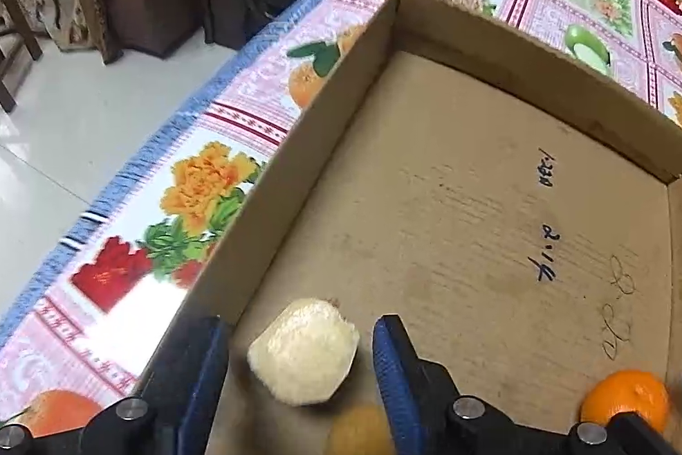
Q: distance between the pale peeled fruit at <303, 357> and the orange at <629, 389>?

0.118 metres.

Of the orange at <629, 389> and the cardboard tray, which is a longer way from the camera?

The cardboard tray.

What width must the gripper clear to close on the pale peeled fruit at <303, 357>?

0.030 metres.

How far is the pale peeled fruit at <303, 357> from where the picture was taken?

0.117 metres.

